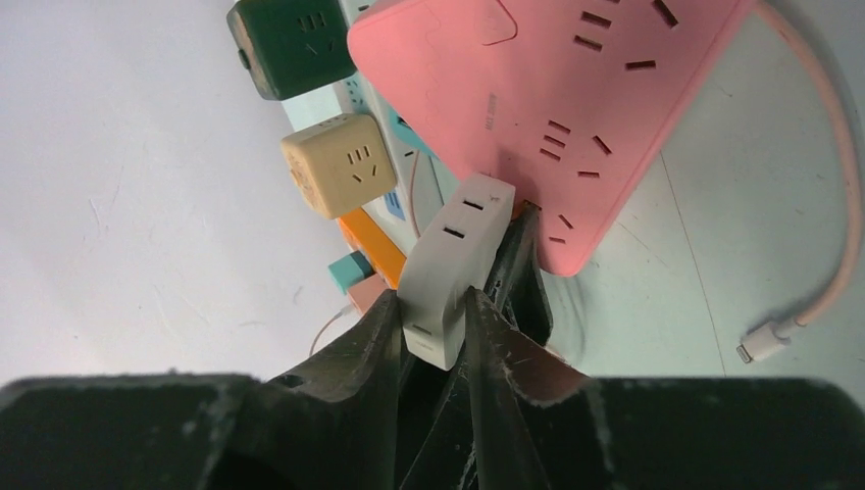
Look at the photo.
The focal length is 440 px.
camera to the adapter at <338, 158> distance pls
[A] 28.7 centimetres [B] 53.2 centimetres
[A] 28.7 centimetres
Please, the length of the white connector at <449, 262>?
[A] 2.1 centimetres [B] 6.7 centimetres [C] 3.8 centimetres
[B] 6.7 centimetres
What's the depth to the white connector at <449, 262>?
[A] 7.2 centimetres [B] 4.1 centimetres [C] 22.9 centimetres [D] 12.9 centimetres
[D] 12.9 centimetres
